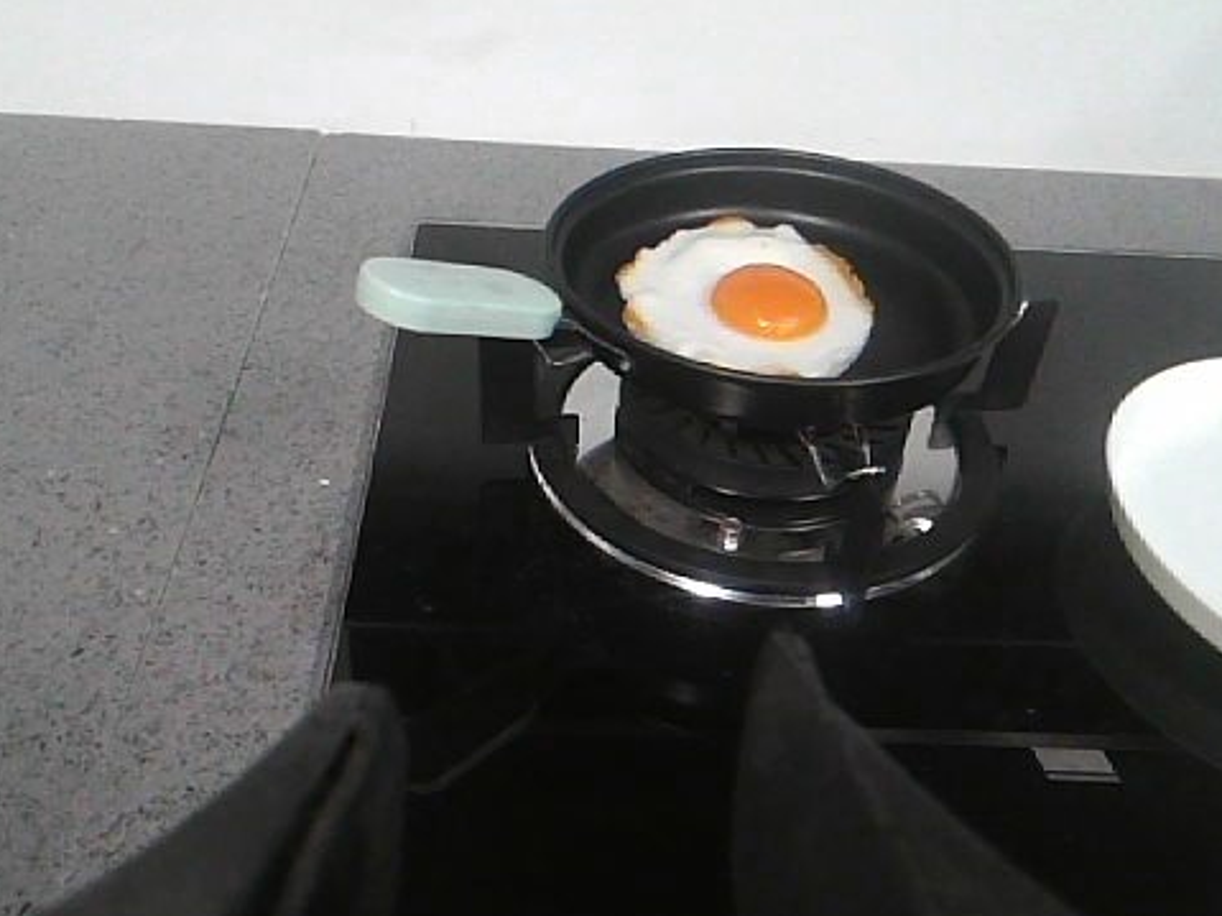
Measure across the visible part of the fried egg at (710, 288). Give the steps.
Actual span ≈ 9.1 cm
Endpoints: (618, 273), (872, 316)
Apparent span = √((872 - 618)² + (316 - 273)²) = 258 px
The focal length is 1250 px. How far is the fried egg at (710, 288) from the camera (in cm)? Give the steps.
Distance from the camera = focal length × actual span / apparent span = 1250 × 9.1 / 258 = 44.1 cm
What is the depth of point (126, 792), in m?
0.36
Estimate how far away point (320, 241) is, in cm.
60.1
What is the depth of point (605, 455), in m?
0.46
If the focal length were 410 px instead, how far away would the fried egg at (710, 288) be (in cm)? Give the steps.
Distance from the camera = focal length × actual span / apparent span = 410 × 9.1 / 258 = 14.5 cm
